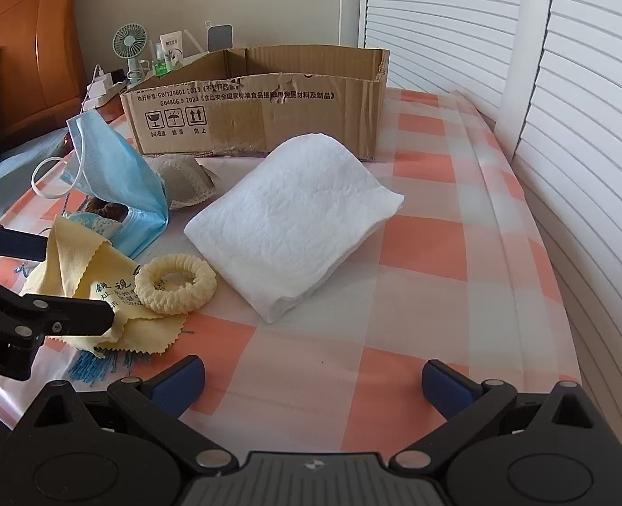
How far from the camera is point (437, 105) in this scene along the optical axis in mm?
427

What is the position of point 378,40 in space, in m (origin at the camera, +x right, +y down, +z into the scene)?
(0.188, -0.608, 0.809)

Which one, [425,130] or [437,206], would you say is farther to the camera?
[425,130]

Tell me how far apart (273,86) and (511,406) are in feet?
0.888

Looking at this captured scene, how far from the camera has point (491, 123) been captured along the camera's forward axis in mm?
449

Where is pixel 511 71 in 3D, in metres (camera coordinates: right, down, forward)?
(0.251, -0.237, 0.327)

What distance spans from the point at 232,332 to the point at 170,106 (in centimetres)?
23.5

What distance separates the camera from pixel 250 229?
20.2 centimetres

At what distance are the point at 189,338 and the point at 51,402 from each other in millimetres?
102

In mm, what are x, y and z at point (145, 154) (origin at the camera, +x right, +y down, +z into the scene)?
(-179, -110, 327)

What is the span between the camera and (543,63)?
0.274 m

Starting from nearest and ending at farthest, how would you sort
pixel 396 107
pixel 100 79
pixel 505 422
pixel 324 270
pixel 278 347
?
pixel 505 422
pixel 278 347
pixel 324 270
pixel 396 107
pixel 100 79

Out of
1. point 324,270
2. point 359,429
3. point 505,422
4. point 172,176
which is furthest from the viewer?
point 172,176

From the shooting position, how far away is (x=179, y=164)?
0.809 ft

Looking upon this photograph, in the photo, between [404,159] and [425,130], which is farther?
[425,130]

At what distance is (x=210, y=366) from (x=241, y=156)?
8.65 inches

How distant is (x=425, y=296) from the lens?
0.586 ft

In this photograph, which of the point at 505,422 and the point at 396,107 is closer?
the point at 505,422

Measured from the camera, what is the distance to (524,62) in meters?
0.302

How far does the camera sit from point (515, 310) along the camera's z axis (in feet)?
0.558

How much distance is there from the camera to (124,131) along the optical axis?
1.326 ft

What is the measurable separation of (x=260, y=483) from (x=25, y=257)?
0.237 metres

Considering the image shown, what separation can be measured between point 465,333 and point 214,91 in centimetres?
27.0
